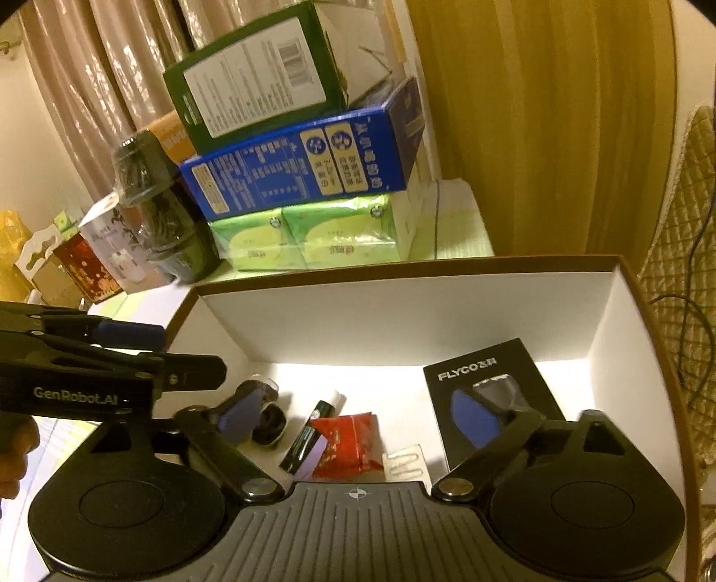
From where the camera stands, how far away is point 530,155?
0.463 meters

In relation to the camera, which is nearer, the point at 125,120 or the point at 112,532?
the point at 112,532

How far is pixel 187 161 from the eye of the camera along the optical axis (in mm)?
361

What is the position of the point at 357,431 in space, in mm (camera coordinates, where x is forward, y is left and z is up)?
(234, -1, -88)

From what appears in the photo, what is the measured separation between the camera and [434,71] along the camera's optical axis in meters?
0.391

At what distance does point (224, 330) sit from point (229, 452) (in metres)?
0.261

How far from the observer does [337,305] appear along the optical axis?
0.253 m

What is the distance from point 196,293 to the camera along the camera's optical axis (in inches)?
10.85

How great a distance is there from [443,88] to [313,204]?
0.280 m

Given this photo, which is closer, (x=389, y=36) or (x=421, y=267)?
(x=421, y=267)

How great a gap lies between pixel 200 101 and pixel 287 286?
0.251 meters

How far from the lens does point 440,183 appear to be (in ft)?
1.671

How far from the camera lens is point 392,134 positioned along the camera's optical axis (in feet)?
0.921

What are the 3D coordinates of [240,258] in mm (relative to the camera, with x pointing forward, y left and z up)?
(456, 164, 74)

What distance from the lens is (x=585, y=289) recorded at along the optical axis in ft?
0.626

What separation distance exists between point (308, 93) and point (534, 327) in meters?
0.287

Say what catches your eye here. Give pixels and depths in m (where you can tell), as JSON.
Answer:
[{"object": "green-black tube", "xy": [309, 437], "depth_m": 0.255}, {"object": "green carton", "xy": [255, 76], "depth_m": 0.263}, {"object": "red packet", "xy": [347, 443], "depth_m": 0.227}, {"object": "black FLYCO box", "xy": [488, 381], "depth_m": 0.212}, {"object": "round dark case", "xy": [269, 425], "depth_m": 0.256}, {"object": "small clear blister strip", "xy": [405, 461]}]
